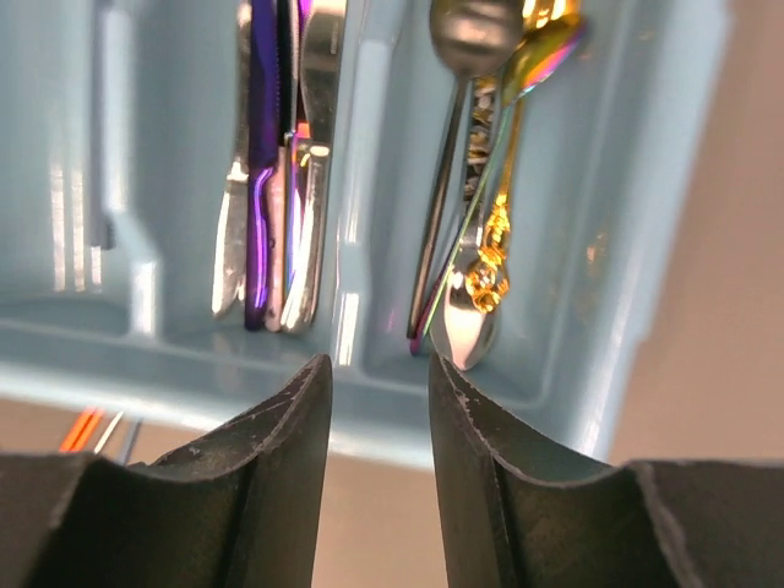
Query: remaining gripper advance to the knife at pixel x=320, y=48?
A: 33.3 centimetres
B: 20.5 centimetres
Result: B: 20.5 centimetres
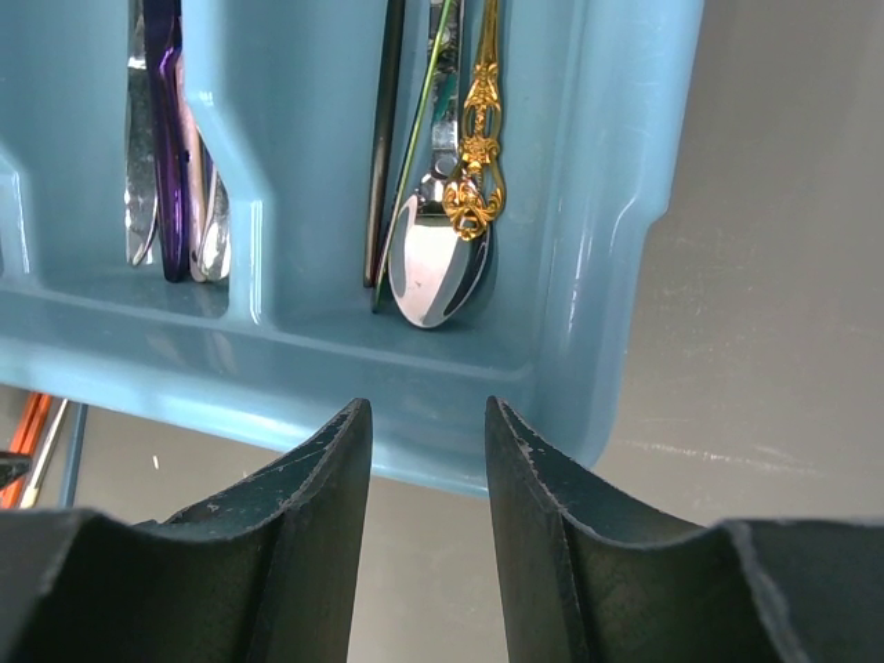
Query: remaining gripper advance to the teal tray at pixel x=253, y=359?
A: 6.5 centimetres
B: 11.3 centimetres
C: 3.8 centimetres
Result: C: 3.8 centimetres
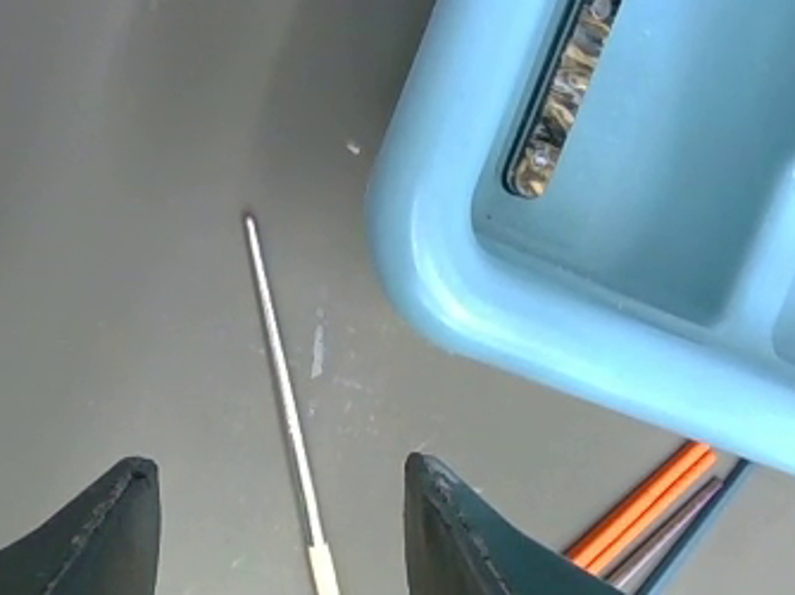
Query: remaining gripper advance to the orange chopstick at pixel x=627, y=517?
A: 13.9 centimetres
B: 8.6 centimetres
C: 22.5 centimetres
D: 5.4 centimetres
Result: B: 8.6 centimetres
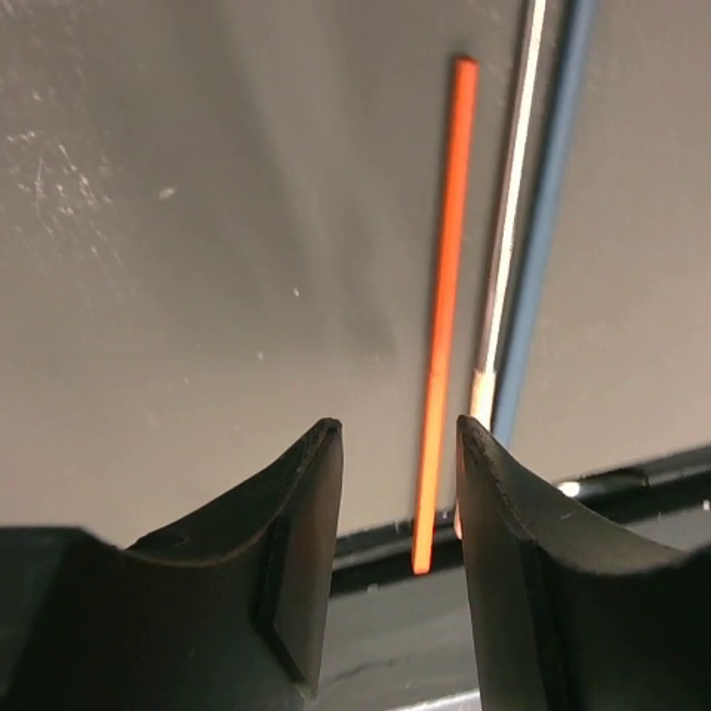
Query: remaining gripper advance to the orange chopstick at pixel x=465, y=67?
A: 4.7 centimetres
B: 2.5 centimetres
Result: A: 4.7 centimetres
